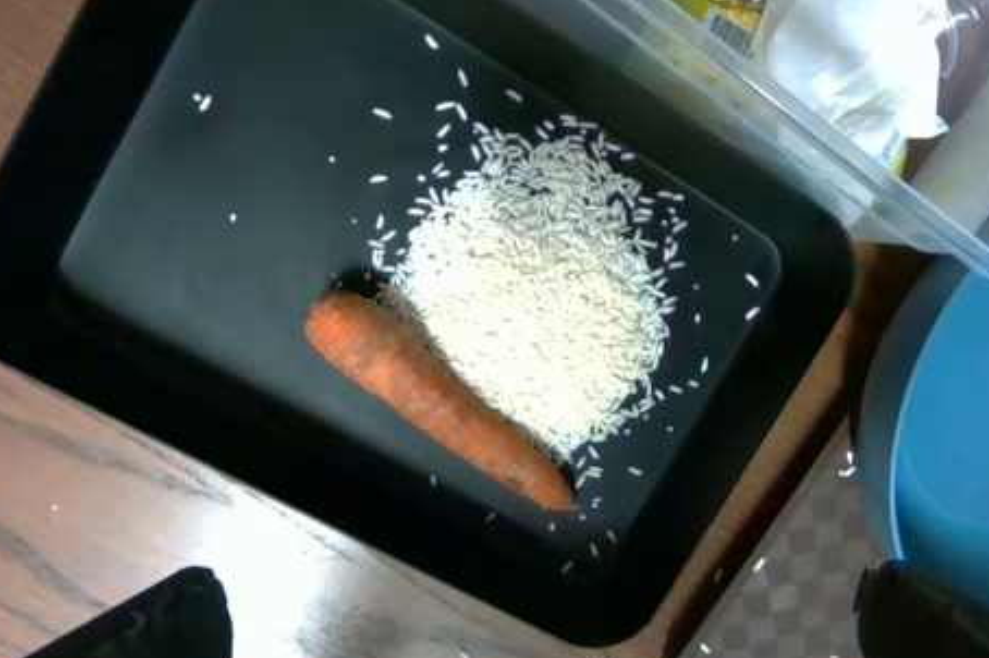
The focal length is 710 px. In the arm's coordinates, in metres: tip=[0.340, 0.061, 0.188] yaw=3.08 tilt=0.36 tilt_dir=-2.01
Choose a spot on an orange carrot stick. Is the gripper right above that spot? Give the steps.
Orange carrot stick: pixel (367, 343)
Going straight down, the gripper lands at: (471, 378)
Offset right in the image ≈ -0.037 m
Offset up in the image ≈ 0.017 m
Image right, in the arm's axes = (cos(yaw), sin(yaw)) = (cos(3.08), sin(3.08)) = (-0.998, 0.062)
Image up, in the arm's axes = (-sin(yaw), cos(yaw)) = (-0.062, -0.998)
Move = offset right × image right + offset up × image up = -0.037 × (-0.998, 0.062) + 0.017 × (-0.062, -0.998) = (0.036, -0.019) m
New position = tip + move = (0.340, 0.061) + (0.036, -0.019) = (0.376, 0.042) m
Length of the move = √(0.036² + (-0.019)²) = 0.041 m
Lined up (within 0.02 m)? 0.041 ≥ 0.02, so no
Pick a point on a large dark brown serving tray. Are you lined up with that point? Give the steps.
Large dark brown serving tray: pixel (129, 295)
Going straight down, the gripper lands at: (471, 378)
Offset right in the image ≈ -0.129 m
Offset up in the image ≈ 0.033 m
Image right, in the arm's axes = (cos(yaw), sin(yaw)) = (cos(3.08), sin(3.08)) = (-0.998, 0.062)
Image up, in the arm's axes = (-sin(yaw), cos(yaw)) = (-0.062, -0.998)
Move = offset right × image right + offset up × image up = -0.129 × (-0.998, 0.062) + 0.033 × (-0.062, -0.998) = (0.127, -0.041) m
New position = tip + move = (0.340, 0.061) + (0.127, -0.041) = (0.467, 0.020) m
Length of the move = √(0.127² + (-0.041)²) = 0.133 m
Lined up (within 0.02 m)? 0.133 ≥ 0.02, so no
